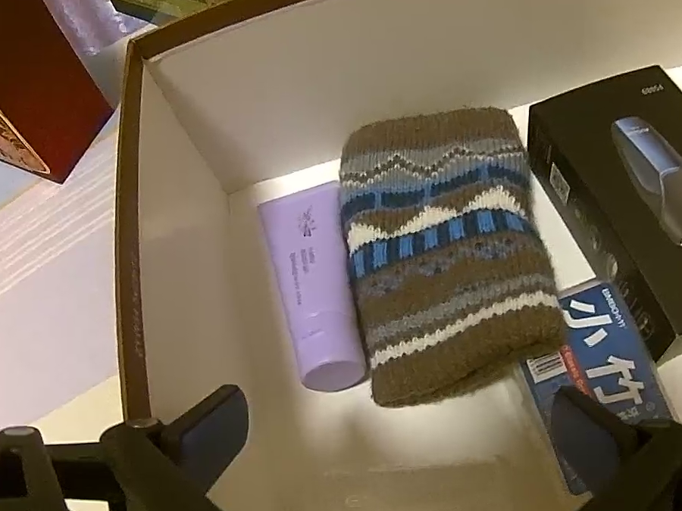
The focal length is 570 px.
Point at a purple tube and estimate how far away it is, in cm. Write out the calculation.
Location: (310, 283)
Opposite edges: (275, 285), (348, 275)
Size in pixels = sqrt((348 - 275)^2 + (285 - 275)^2) = 74 px
Real size: about 3.4 cm
Depth = focal length * real size / size in pixels = 570 * 3.4 / 74 = 26.2 cm
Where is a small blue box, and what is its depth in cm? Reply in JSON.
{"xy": [613, 367], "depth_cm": 20.2}
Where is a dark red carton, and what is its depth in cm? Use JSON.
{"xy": [7, 72], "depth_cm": 25.7}
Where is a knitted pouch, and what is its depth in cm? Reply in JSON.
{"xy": [445, 262], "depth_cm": 22.8}
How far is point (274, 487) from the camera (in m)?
0.215
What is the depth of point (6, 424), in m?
0.252
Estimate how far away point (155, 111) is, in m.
0.213
